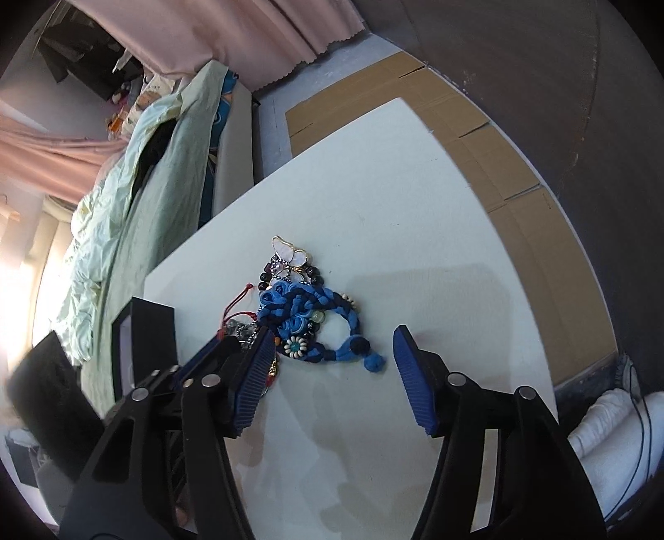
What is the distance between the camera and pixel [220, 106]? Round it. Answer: about 82 centimeters
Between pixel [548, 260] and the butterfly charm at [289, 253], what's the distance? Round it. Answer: about 58 centimeters
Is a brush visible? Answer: no
